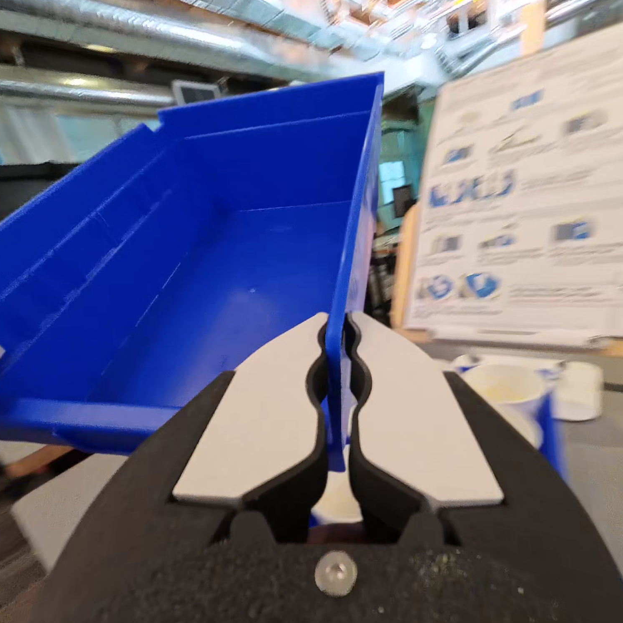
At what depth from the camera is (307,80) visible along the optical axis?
5.03 metres

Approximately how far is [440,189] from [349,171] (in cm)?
26.7

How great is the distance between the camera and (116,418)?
0.489 ft

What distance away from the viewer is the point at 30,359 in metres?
0.22

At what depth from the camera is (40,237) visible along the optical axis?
23.8 cm

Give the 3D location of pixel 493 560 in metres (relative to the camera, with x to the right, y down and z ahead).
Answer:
(0.030, 0.040, 0.048)

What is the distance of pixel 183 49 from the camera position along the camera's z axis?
367.1 centimetres

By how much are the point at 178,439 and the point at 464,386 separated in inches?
2.82

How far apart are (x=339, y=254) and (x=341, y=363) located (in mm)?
178

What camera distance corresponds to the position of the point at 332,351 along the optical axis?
0.11m

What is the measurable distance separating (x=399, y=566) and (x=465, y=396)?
1.88 inches

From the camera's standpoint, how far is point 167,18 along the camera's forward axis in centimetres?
335.4

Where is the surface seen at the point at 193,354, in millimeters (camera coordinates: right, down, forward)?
(-82, 33, 247)

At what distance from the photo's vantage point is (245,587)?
0.148ft

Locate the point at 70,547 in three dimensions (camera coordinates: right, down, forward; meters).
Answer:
(-0.039, 0.039, 0.056)

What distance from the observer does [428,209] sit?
534 millimetres

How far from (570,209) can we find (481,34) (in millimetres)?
5660

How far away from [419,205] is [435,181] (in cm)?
4.2
